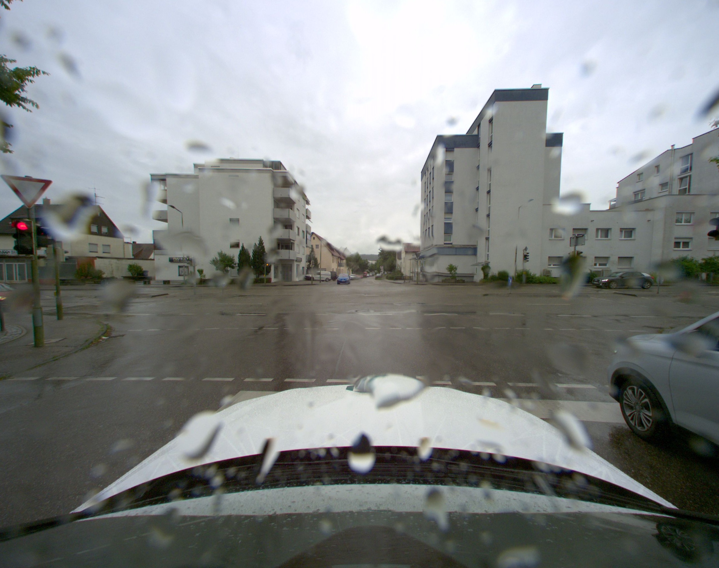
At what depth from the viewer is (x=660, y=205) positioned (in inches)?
1189

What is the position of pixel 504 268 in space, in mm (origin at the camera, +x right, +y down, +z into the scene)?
(16404, -1567, 31521)

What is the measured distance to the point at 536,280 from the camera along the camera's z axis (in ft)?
94.4

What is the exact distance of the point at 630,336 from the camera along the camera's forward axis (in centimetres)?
290

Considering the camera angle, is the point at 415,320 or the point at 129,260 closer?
the point at 415,320

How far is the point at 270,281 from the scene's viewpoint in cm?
3501

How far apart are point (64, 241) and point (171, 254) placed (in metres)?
13.6

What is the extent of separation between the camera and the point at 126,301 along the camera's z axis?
725 inches

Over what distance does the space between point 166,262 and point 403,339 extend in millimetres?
39003

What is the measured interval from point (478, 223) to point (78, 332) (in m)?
38.3

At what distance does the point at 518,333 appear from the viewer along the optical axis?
798 cm

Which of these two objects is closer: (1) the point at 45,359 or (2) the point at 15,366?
(2) the point at 15,366

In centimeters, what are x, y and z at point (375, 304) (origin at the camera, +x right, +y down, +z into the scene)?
(62, 124, 1547)

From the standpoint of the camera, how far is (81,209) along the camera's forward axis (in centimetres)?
731

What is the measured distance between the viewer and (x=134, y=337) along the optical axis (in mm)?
8251

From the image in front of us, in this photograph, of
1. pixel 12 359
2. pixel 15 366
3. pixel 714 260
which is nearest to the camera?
pixel 15 366

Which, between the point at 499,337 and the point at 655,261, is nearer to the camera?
the point at 499,337

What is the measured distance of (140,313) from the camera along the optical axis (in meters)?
13.7

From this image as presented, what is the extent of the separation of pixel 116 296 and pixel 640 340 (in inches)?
1100

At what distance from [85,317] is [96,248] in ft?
123

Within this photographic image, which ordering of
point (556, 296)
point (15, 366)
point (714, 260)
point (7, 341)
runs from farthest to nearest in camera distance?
1. point (714, 260)
2. point (556, 296)
3. point (7, 341)
4. point (15, 366)

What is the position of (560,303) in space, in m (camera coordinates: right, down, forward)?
(11.09, 1.20, 15.25)

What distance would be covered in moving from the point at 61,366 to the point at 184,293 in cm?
1976
